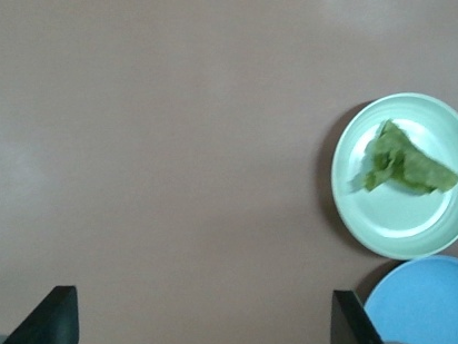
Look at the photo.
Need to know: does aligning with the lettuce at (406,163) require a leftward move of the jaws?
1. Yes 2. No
2.

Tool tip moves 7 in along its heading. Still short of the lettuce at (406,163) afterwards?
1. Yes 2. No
1.

